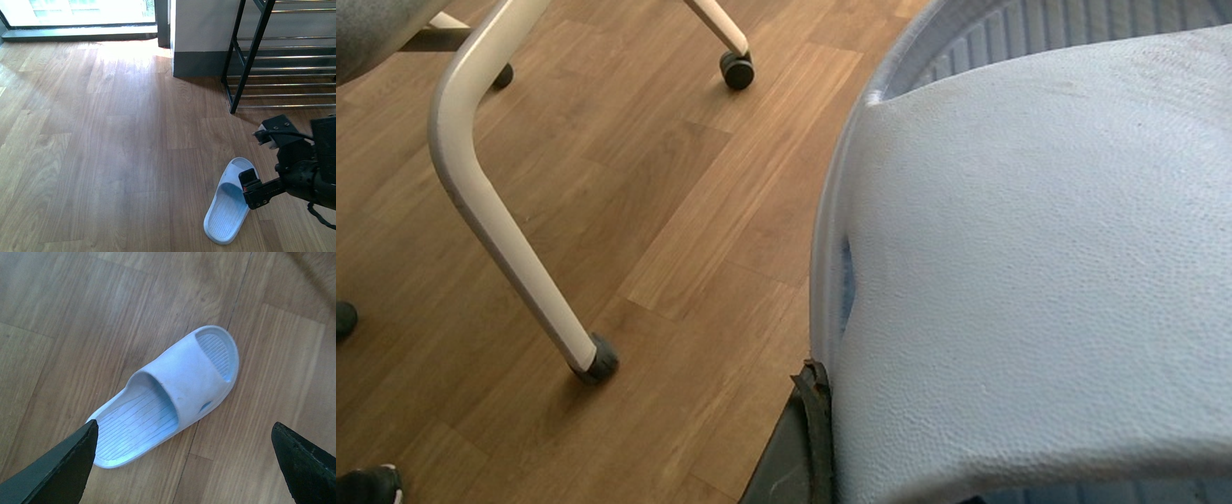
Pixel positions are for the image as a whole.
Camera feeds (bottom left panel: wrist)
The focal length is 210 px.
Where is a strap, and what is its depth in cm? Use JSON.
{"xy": [178, 378], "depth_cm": 23.3}
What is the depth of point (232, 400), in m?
0.293
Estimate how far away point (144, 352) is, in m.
0.294
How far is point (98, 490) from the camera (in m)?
0.274
